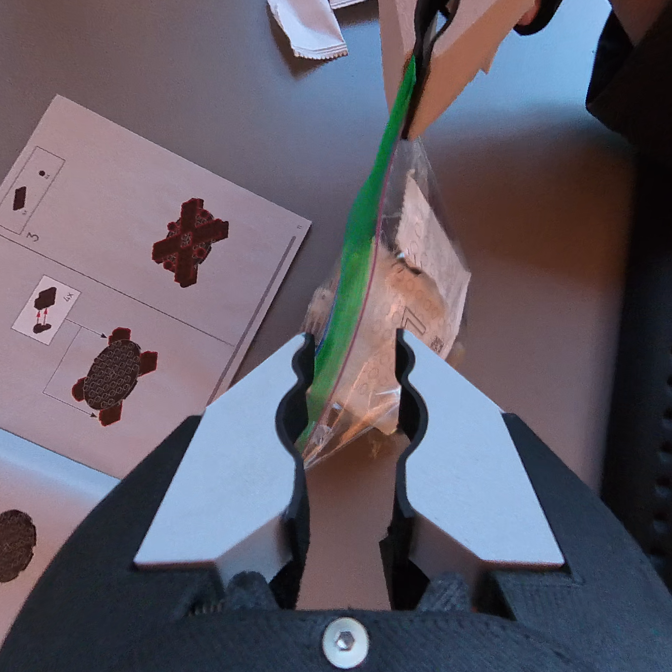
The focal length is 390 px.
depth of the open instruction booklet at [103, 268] 255 mm.
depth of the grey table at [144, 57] 280 mm.
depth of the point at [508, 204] 278 mm.
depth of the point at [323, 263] 264 mm.
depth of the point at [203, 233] 262 mm.
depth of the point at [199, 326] 252 mm.
